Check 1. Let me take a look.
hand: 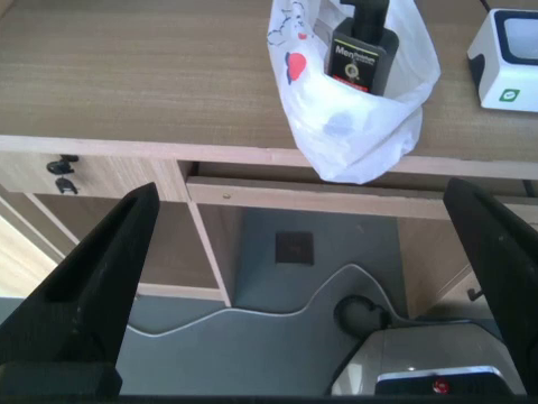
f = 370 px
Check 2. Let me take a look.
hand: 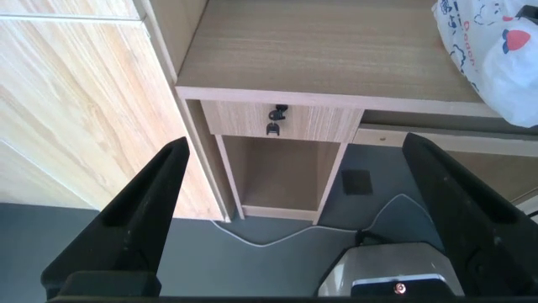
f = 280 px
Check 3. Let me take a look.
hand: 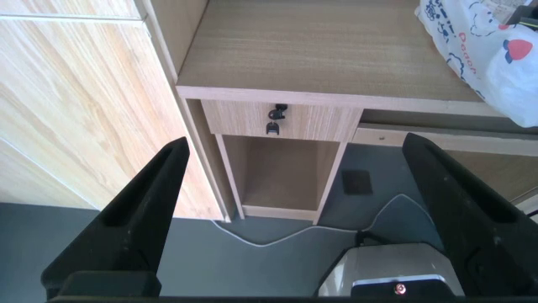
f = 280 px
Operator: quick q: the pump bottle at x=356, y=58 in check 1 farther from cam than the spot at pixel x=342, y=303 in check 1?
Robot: nope
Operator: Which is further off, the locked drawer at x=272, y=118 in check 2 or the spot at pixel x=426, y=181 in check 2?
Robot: the locked drawer at x=272, y=118 in check 2
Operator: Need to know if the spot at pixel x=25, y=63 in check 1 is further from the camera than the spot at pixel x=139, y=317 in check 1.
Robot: nope
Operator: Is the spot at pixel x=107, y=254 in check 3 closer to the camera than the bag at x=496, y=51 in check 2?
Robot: yep
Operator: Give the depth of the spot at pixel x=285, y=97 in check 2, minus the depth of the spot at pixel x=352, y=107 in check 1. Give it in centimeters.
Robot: 11 centimeters
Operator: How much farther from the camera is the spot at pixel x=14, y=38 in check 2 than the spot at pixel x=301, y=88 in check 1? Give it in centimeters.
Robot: 6 centimeters
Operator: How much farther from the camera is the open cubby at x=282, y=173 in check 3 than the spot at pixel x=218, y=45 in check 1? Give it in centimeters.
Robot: 48 centimeters
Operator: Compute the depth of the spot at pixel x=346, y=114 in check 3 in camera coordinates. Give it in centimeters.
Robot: 48 centimeters
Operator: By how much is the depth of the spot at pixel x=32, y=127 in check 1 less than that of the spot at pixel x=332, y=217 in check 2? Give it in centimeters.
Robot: 59 centimeters
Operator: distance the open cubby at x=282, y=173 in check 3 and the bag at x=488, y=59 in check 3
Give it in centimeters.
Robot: 70 centimeters
